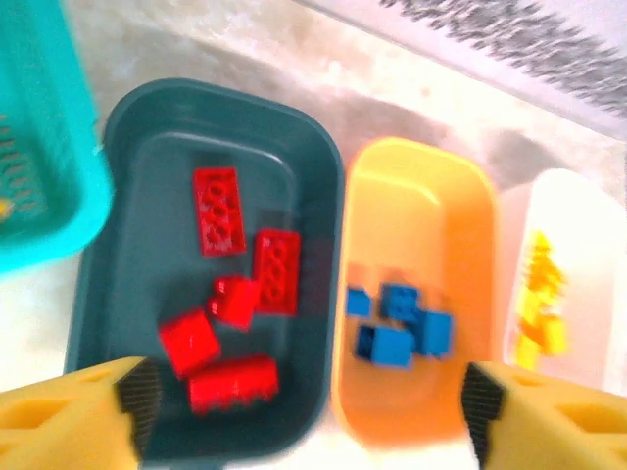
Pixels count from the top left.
Prompt: Guess how far the white tub at (578, 235) is from the lens.
Response: 47.6 cm

Prompt: The dark teal tub at (157, 196) vs the orange tub at (421, 225): is the first one nearer the camera?
Response: Yep

Prompt: Determine the distance from the dark teal tub at (157, 196) to point (291, 196).
Response: 11.0 cm

Prompt: How far back from the lens is point (532, 220)?
Response: 37.8 cm

Prompt: I need the actual distance from the white tub at (578, 235) to the orange tub at (421, 225), not the on-screen one.
Response: 23.4 cm

Prompt: Please tell me the depth of point (608, 37) as seen from the camera.
Response: 38.1 cm

Prompt: Distance from point (218, 208) to point (608, 37)?
Response: 41.8 cm

